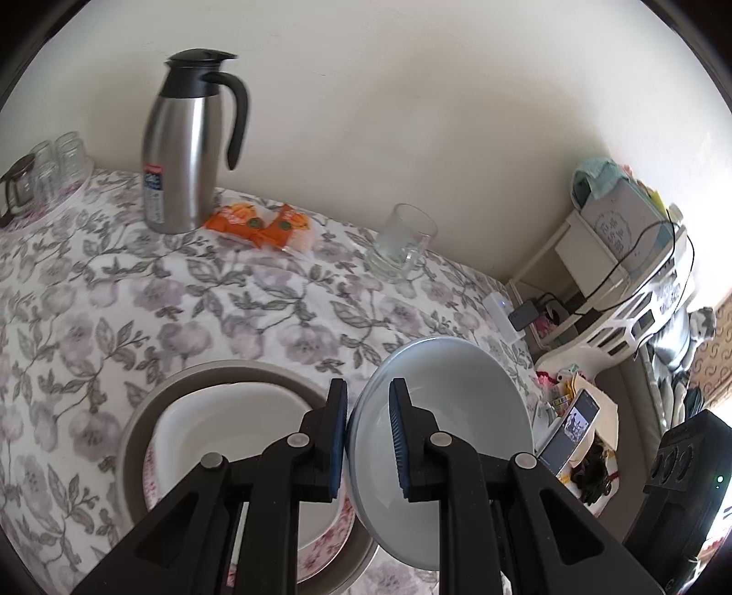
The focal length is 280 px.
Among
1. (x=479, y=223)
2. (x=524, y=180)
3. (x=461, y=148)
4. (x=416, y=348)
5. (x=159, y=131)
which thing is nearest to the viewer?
(x=416, y=348)

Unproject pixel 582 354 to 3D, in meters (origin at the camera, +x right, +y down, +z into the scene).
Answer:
(0.528, 0.096, 0.526)

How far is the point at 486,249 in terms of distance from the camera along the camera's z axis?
0.65 meters

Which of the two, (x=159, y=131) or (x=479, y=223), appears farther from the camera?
(x=479, y=223)

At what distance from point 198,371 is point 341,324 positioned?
0.683 feet

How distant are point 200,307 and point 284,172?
0.32m

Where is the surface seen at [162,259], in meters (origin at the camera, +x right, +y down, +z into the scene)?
(-0.280, -0.077, 0.310)

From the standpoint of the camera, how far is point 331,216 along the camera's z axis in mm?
563

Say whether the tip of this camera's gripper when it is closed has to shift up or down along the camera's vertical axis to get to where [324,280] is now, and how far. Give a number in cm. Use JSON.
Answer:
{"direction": "up", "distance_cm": 8.6}

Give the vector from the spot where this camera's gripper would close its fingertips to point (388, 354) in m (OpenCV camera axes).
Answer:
(0.033, 0.019, 0.256)

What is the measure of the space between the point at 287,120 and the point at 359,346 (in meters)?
0.41

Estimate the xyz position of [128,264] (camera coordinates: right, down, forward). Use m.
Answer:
(-0.329, -0.070, 0.283)

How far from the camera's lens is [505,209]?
0.56 m

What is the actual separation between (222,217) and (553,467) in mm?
678

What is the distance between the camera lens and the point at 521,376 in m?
0.49

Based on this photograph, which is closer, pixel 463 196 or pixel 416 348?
pixel 416 348

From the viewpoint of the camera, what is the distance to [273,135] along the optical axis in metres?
0.41

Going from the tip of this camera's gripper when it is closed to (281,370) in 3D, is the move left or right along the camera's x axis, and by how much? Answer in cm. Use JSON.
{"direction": "left", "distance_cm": 7.8}

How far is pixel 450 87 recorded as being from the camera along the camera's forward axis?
13.91 inches

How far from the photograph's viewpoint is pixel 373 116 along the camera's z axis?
0.40 metres

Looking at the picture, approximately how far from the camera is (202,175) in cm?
31.7

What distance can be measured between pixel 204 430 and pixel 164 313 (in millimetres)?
174

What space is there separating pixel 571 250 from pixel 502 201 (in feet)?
0.69

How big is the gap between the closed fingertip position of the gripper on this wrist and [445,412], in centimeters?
4.6

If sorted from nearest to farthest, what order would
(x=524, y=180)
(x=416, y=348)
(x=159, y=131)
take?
(x=416, y=348)
(x=159, y=131)
(x=524, y=180)

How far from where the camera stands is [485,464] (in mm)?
69

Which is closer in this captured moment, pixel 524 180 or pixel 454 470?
pixel 454 470
